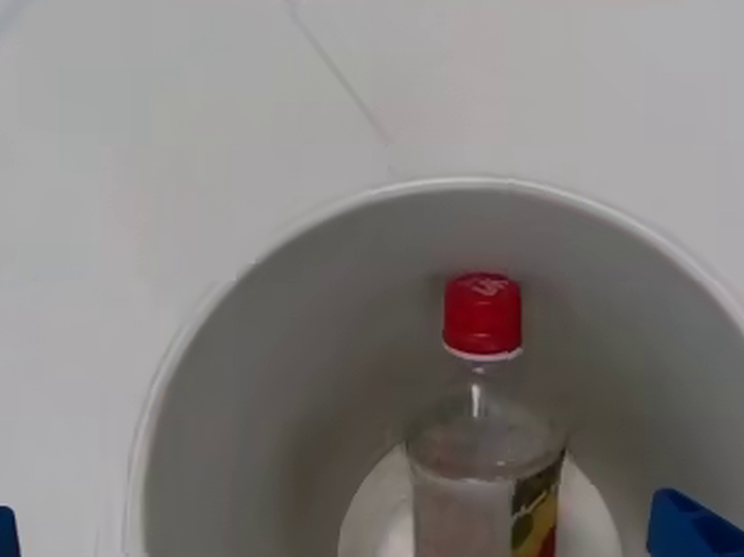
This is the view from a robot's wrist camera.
Judging by the image, how wide do you think the red cap at pixel (477,311) is (centimetres)? Answer: 3
What depth would a depth sensor at the camera report for the red cap at pixel (477,311) (centimetres)? Answer: 32
